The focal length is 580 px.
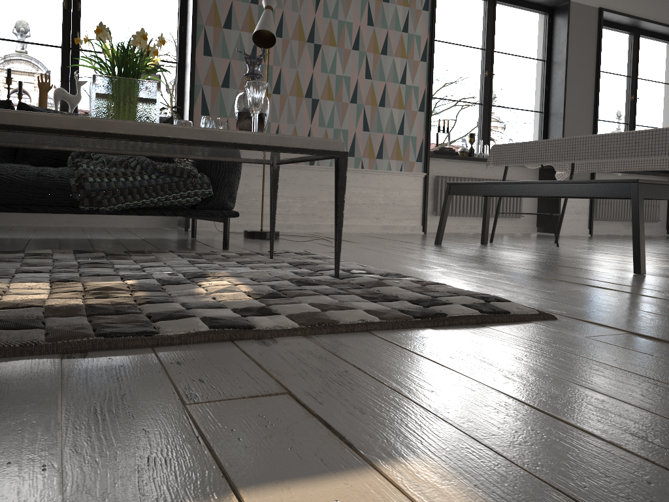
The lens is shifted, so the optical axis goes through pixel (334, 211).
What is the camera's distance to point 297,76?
509 cm

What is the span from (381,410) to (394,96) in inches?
194

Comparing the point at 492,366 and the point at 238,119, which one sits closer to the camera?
the point at 492,366

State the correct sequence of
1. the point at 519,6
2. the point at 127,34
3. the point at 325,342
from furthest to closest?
the point at 127,34, the point at 519,6, the point at 325,342

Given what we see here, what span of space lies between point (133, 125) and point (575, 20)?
20.0 ft

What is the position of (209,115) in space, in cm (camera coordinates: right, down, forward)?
(-103, -79, 477)

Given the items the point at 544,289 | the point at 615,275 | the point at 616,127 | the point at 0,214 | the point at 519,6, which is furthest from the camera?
the point at 616,127

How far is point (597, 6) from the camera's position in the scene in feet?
21.8

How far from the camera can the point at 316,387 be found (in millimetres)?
904

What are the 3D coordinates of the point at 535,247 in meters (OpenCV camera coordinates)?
(1.51, 0.27, 4.35)

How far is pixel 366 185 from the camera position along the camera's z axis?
5.42 m

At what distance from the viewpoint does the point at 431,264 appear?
283 centimetres

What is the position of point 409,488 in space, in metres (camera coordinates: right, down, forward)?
(0.08, 0.29, 0.60)

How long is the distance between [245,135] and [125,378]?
1.08m

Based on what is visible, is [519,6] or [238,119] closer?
[238,119]

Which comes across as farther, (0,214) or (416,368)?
(0,214)

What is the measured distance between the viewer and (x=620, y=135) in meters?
3.55

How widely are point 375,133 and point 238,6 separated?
165cm

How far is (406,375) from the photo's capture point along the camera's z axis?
0.99m

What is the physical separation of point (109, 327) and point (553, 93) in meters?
6.33

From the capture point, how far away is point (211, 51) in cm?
475

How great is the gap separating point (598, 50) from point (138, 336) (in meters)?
6.80

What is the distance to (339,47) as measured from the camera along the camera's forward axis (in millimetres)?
5250
